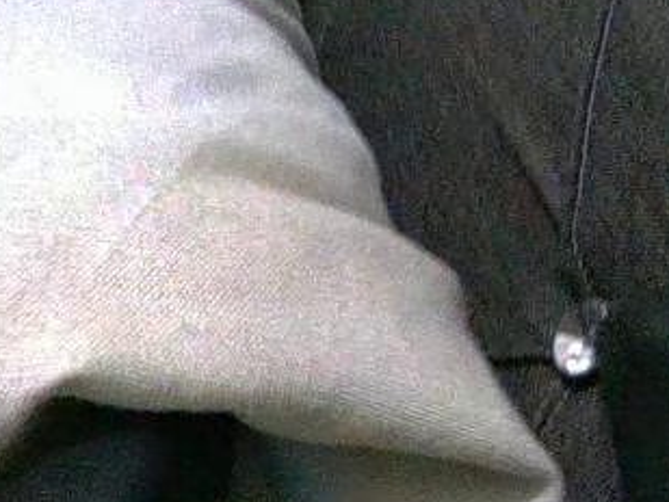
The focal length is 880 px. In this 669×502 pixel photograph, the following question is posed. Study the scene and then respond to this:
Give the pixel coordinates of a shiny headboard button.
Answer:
(579, 349)

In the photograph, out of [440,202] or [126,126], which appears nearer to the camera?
[126,126]

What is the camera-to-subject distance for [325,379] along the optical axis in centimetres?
7.3

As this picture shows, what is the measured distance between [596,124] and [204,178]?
13.7cm

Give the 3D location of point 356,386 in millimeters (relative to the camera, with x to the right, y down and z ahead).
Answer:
(2, 12, 75)

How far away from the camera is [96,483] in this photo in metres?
0.063

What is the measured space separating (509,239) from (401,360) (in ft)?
0.471

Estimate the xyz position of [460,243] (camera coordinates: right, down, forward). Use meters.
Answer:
(0.034, -0.002, 0.237)

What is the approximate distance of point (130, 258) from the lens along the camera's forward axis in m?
0.076

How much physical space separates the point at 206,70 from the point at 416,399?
60 mm

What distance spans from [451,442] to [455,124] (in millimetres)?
185

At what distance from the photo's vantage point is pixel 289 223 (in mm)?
85

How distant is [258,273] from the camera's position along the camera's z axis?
0.256ft

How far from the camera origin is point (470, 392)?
3.36 inches

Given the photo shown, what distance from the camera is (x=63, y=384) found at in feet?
0.216

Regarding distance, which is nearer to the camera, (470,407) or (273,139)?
(470,407)

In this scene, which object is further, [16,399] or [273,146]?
[273,146]

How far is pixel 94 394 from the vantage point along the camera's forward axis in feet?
0.218
